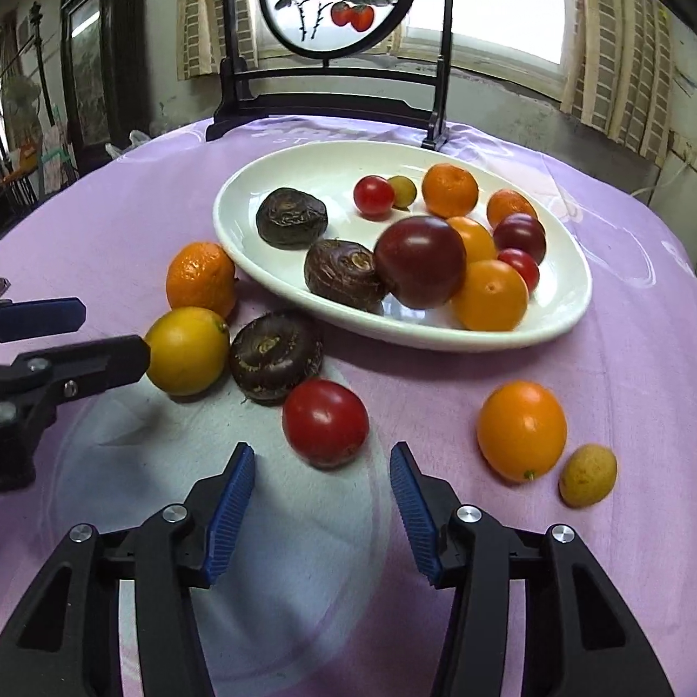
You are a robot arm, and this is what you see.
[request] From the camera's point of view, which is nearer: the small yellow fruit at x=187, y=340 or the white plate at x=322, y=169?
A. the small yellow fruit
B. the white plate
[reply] A
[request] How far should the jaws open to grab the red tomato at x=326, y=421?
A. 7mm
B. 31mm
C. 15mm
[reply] B
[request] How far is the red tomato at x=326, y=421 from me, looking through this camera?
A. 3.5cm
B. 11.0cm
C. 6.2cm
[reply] B
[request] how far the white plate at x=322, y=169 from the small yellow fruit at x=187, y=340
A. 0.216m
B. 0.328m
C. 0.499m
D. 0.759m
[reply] A
